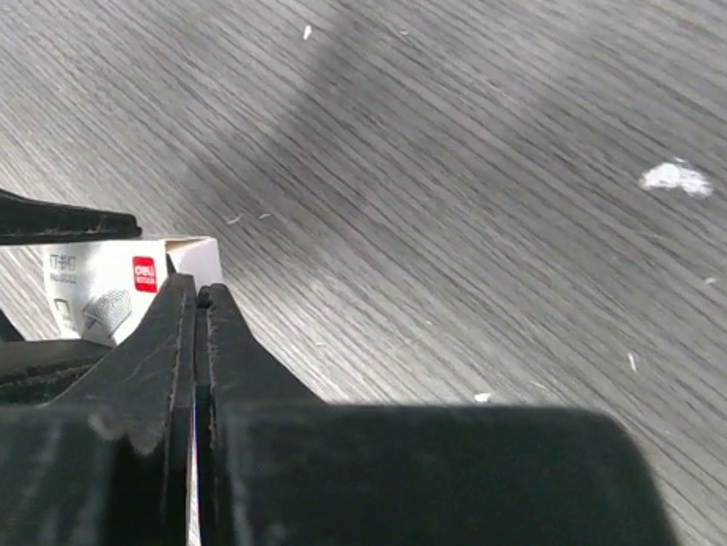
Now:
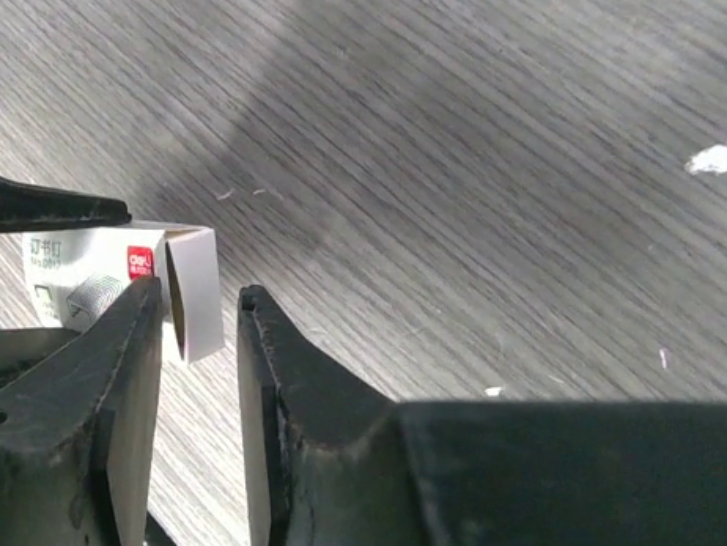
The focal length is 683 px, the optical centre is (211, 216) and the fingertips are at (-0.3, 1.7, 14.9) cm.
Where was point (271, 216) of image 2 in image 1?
[276, 238]
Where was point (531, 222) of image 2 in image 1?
[507, 238]
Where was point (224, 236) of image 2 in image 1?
[234, 257]
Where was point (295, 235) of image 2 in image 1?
[298, 255]
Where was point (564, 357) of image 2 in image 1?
[544, 364]
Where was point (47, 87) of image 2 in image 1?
[75, 124]
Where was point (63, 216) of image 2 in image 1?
[69, 229]
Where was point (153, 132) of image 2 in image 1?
[169, 164]
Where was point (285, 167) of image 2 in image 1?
[287, 193]
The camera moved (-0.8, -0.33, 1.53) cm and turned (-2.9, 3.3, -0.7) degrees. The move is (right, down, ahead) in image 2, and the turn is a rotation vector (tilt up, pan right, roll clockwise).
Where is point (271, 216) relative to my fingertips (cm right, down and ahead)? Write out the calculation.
Same point in image 1: (276, 238)
Lens distortion: small
Corrected for the turn = (276, 238) rotated by (2.9, -3.3, 0.7) degrees = (236, 204)
Disparity in x = 236 - 271 = -35 px
Pixels from centre = 236 - 211 = 25 px
Depth = (focal length * move right - pixels from centre * move ahead) / disparity = (683 * (-0.8) - 25 * 1.53) / (-35) = (-546.4 - 38.25) / (-35) = -584.65 / (-35) = 16.7 cm
Right of the camera = (x - centre x) * depth / focal length = (271 - 211) * 16.7 / 683 = 1.5 cm
Down from the camera = (y - centre y) * depth / focal length = (216 - 216) * 16.7 / 683 = 0.0 cm
From the fingertips = (right, down, depth) - fingertips = (1.5, 0.0, 16.7) - (-0.3, 1.7, 14.9) = (1.8, -1.7, 1.8) cm
Would the fingertips close on that exact spot? no
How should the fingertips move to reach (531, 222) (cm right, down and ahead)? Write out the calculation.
Same point in image 1: (507, 238)
Lens distortion: small
Corrected for the turn = (507, 238) rotated by (2.9, -3.3, 0.7) degrees = (461, 207)
Disparity in x = 461 - 531 = -70 px
Pixels from centre = 461 - 211 = 250 px
Depth = (focal length * move right - pixels from centre * move ahead) / disparity = (683 * (-0.8) - 250 * 1.53) / (-70) = (-546.4 - 382.5) / (-70) = -928.9 / (-70) = 13.3 cm
Right of the camera = (x - centre x) * depth / focal length = (531 - 211) * 13.3 / 683 = 6.2 cm
Down from the camera = (y - centre y) * depth / focal length = (222 - 216) * 13.3 / 683 = 0.1 cm
From the fingertips = (right, down, depth) - fingertips = (6.2, 0.1, 13.3) - (-0.3, 1.7, 14.9) = (6.5, -1.6, -1.6) cm
Would the fingertips close on that exact spot? no
